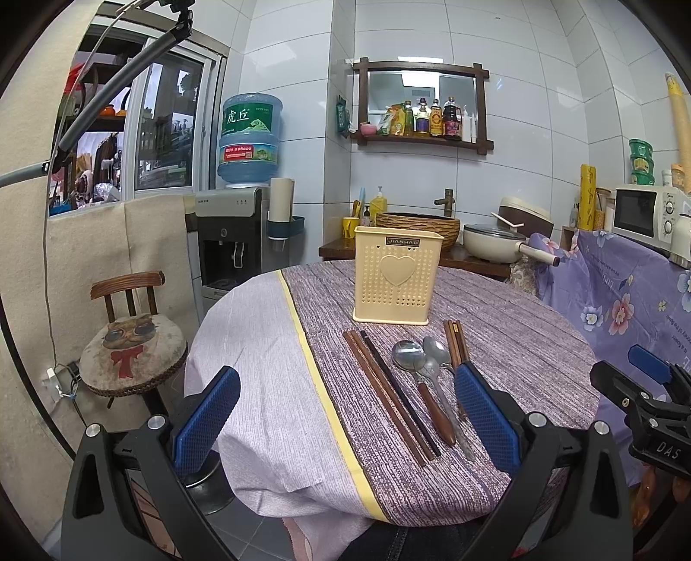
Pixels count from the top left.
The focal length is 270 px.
Question: How much distance separates the camera from the spot at pixel 177,191? Round it.
Answer: 0.89 metres.

Question: How much more depth does the spot at pixel 233,102 have than the spot at pixel 405,423? Round it.
Answer: 0.55 metres.

Question: what is distance of the spot at pixel 454,227 to the camera
Round it.
Answer: 1.01 metres.

